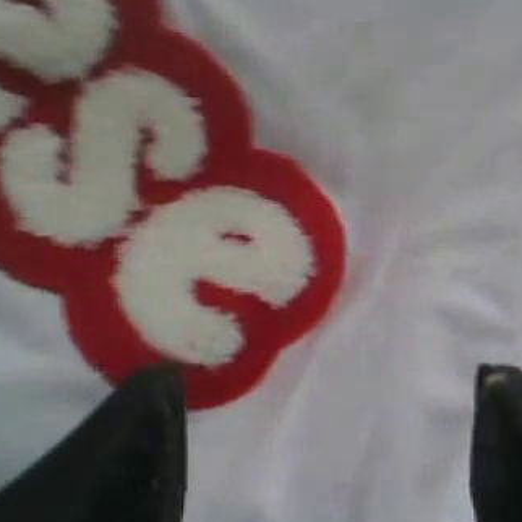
Suppose you drive the end effector forward by 5.5 centimetres. Would you still come up short of the logo at [88, 149]? Reply YES or NO.
=> YES
To center the gripper on the logo at [88, 149], go left or right?
=> left
Up or down, and how much, to bring the fingers in line with the logo at [88, 149] in the wrist camera picture? No need to be exact. Don't use digits.
=> up by two centimetres
